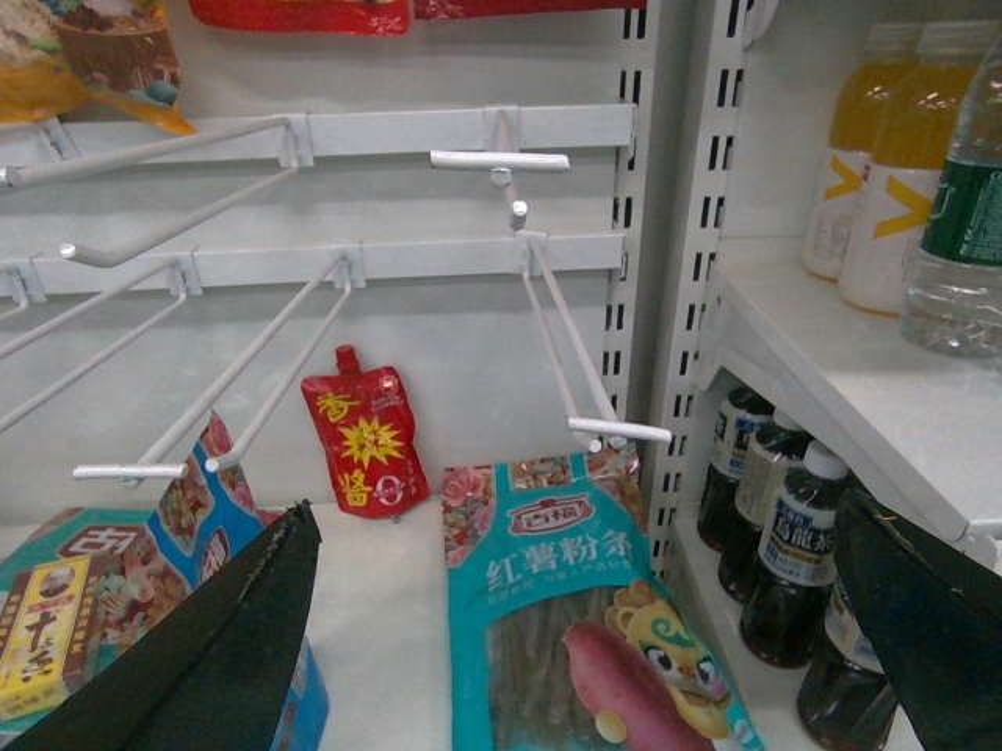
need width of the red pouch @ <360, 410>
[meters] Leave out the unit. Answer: 0.090
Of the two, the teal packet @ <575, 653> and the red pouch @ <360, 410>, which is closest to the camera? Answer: teal packet
